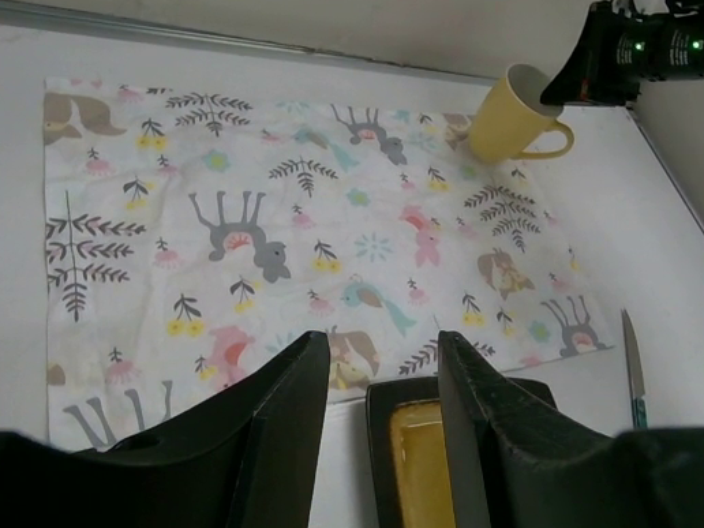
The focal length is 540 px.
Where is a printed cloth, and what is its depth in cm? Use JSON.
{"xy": [223, 225], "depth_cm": 48.4}
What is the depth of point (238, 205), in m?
0.501
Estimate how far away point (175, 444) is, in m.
0.071
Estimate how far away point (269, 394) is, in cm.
9.5
